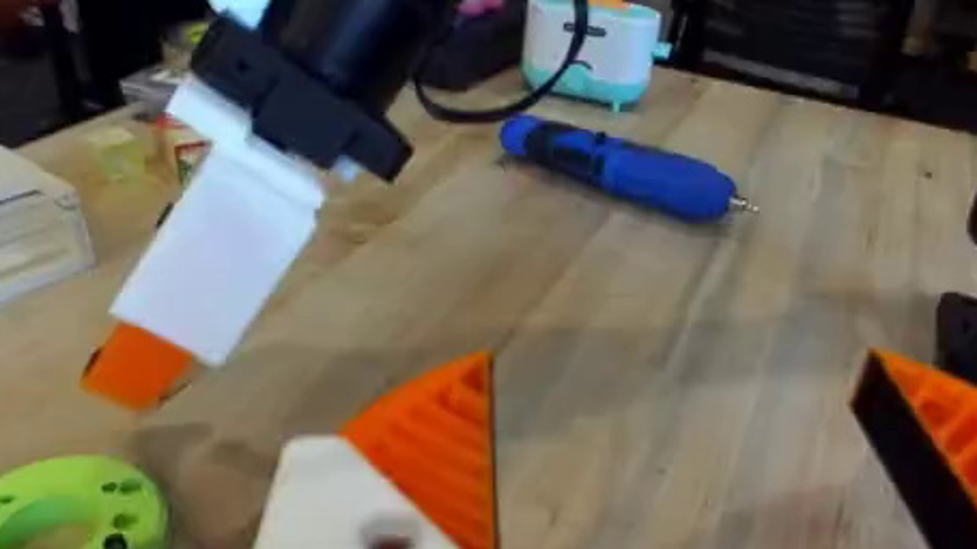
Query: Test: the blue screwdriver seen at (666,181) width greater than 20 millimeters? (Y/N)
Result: Y
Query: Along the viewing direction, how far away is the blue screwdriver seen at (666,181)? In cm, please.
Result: 60.7 centimeters
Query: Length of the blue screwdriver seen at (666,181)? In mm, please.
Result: 221 millimeters
